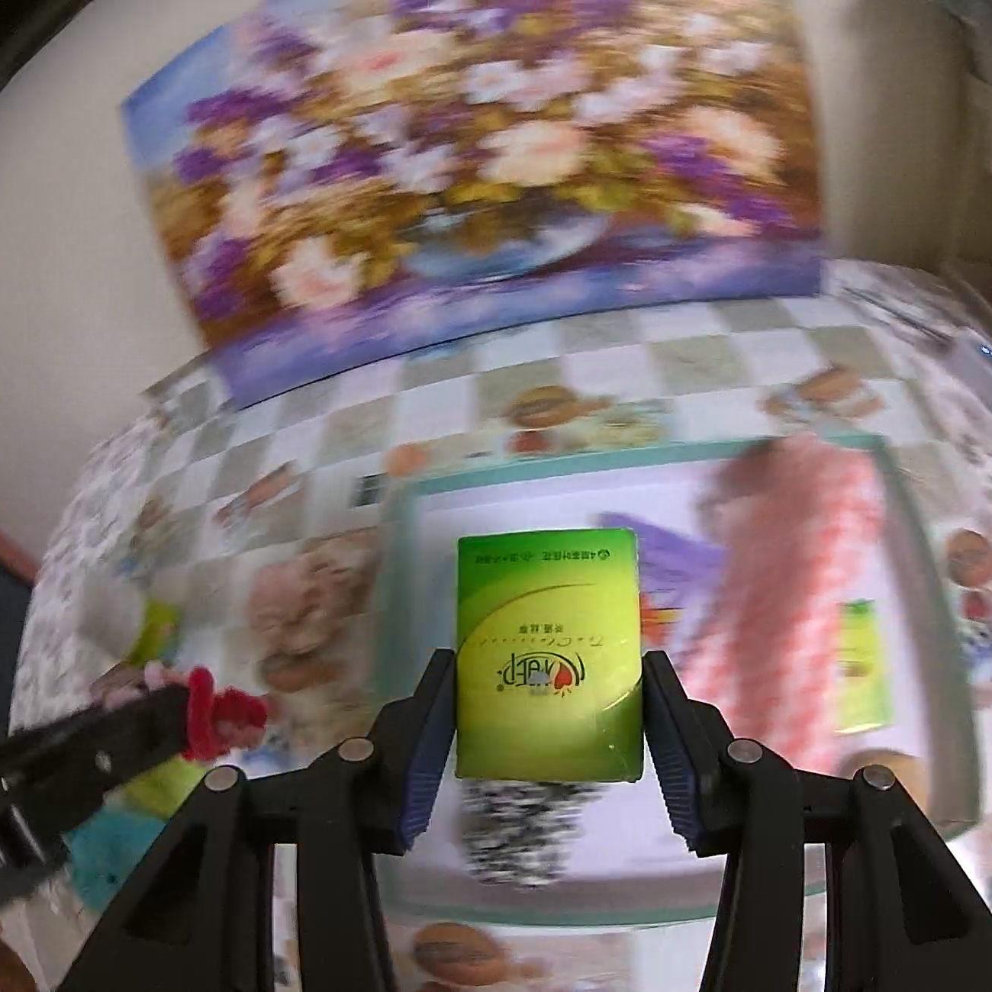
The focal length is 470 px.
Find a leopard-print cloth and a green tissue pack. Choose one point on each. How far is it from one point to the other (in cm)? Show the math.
Leopard-print cloth: pixel (521, 825), depth ≈ 17.3 cm
Green tissue pack: pixel (549, 642), depth ≈ 10.7 cm
Offset in the image plane ≈ 9.9 cm
Depth offset = 17.3 − 10.7 = 6.6 cm
Straight-line distance = √(offset in the image plane² + depth offset²) = √(9.9² + 6.6²) = 11.9 cm
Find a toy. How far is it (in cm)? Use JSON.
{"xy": [223, 714], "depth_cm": 10.7}
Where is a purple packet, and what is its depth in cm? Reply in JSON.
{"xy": [658, 542], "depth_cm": 22.9}
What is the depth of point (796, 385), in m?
0.28
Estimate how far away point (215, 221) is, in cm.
26.1
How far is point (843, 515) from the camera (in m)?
0.17
